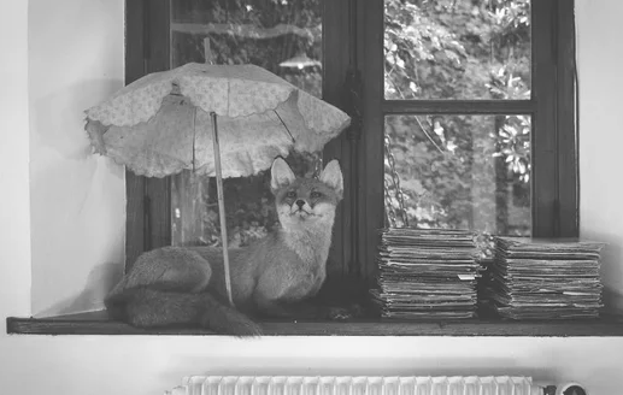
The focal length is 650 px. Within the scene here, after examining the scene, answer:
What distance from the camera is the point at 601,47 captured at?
2.57 meters

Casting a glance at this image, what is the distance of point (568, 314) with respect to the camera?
2.30 meters

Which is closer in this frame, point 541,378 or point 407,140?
point 541,378

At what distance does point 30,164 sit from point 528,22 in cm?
208

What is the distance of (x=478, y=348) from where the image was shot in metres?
2.31

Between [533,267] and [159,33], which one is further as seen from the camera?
[159,33]

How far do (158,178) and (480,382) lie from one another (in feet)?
5.06

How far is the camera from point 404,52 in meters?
2.79

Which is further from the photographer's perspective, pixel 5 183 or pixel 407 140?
pixel 407 140

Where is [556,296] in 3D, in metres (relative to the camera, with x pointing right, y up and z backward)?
(0.88, -0.36, -2.32)

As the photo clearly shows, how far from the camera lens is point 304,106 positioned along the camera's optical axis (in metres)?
2.21

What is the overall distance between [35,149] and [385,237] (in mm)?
1295

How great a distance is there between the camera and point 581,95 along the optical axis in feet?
8.75

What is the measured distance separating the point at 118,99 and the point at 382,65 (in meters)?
1.16

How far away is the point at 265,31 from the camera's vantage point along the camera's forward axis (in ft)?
9.28

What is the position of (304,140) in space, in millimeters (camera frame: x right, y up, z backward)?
(-28, 227, -2576)

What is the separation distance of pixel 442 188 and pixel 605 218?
656 mm

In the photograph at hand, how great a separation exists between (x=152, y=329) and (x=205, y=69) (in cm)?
92

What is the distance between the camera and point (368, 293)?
2.70m

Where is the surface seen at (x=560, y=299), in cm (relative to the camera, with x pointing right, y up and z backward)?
(90, -37, -231)

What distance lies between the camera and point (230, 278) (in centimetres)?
246
